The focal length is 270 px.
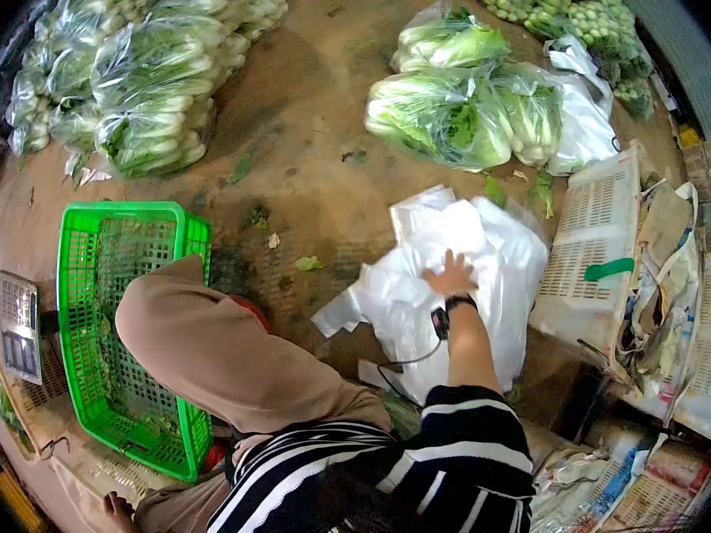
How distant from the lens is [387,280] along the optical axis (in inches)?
25.42

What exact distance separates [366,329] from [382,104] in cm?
53.8

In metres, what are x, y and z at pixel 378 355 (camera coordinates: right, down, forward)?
(0.057, 0.217, 0.646)

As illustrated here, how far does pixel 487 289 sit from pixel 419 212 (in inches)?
10.56

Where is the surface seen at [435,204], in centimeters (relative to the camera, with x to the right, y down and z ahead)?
(19.9, -15.4, 64.8)

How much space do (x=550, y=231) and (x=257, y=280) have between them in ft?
2.990

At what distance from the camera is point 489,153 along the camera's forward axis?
0.524 m

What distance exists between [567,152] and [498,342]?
695 millimetres

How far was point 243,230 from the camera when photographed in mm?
628

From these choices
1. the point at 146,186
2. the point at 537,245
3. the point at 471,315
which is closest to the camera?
the point at 471,315

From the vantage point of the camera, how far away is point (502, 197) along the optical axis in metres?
0.704

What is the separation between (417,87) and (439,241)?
14.81 inches

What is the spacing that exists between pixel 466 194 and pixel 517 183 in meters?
0.213

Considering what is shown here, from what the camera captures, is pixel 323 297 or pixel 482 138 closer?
pixel 482 138

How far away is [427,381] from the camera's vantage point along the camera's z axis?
1.953 ft

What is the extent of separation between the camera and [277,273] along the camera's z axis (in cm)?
63.6

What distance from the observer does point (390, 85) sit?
524 millimetres

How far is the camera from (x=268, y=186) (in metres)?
0.632

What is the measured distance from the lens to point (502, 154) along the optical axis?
0.552 metres

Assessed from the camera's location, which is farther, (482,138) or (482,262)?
(482,262)

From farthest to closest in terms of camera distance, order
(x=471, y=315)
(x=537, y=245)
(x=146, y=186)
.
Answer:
(x=537, y=245) > (x=146, y=186) > (x=471, y=315)

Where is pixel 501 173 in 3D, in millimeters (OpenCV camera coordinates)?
(441, -281, 708)
